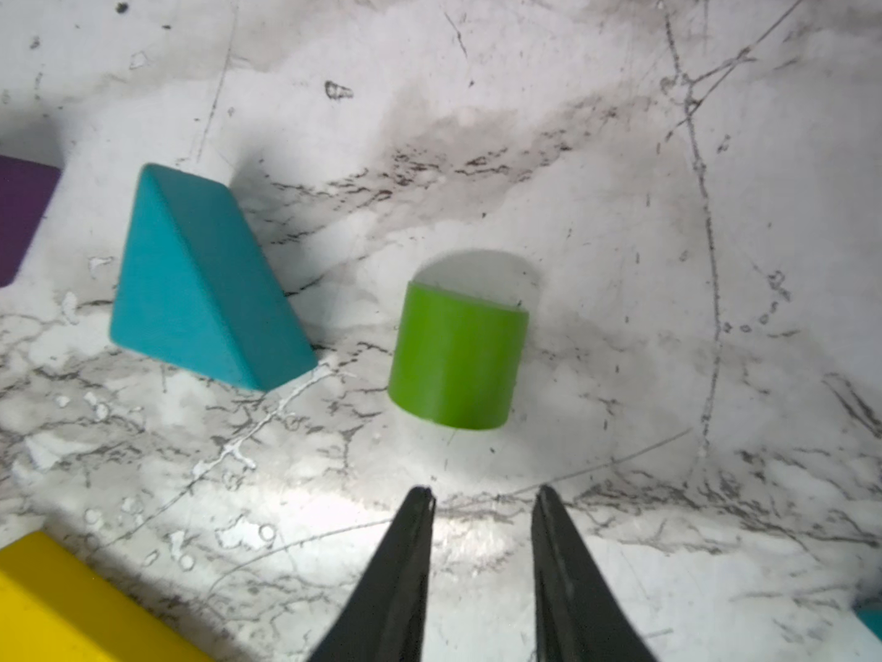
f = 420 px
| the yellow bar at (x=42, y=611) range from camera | 12.0 cm. |
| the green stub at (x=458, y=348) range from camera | 10.2 cm. |
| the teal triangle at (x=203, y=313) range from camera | 9.6 cm. |
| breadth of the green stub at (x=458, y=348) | 3.2 cm. |
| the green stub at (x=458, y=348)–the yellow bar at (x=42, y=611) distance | 14.4 cm. |
